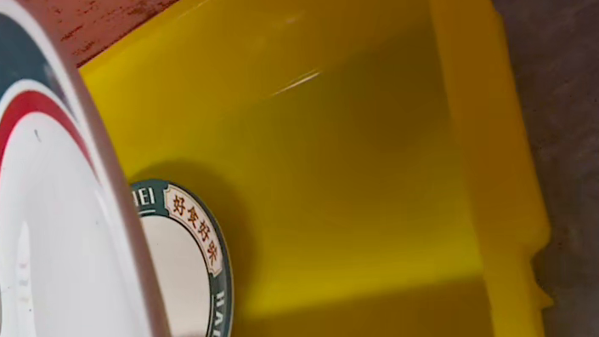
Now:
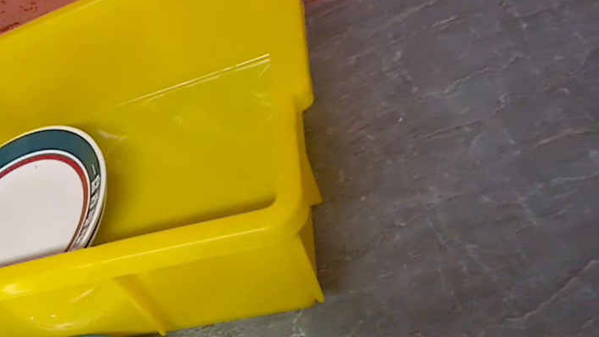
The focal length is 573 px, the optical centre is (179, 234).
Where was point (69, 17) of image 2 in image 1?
[140, 50]
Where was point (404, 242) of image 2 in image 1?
out of view
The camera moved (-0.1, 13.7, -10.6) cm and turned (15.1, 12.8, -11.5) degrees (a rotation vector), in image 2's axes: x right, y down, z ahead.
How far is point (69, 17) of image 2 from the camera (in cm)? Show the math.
In image 1: (140, 50)
Lens distortion: small, but non-square pixels can throw off triangulation
Depth by eye ≈ 44.8 cm
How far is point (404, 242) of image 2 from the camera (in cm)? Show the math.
In image 1: out of view, so can't triangulate
Depth by eye ≈ 33.4 cm
